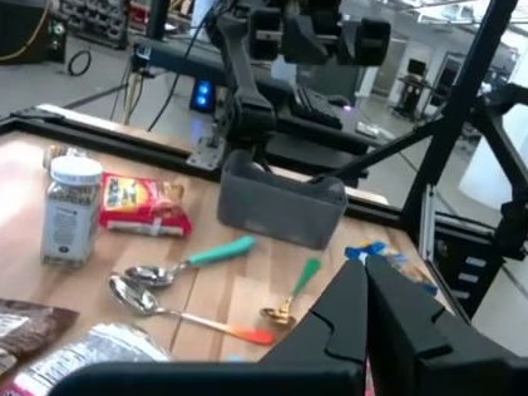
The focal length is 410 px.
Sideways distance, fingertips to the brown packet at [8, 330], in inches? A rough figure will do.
10 inches left
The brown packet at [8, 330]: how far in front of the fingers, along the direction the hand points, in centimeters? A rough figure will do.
17 centimeters
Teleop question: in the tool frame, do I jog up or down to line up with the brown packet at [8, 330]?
down
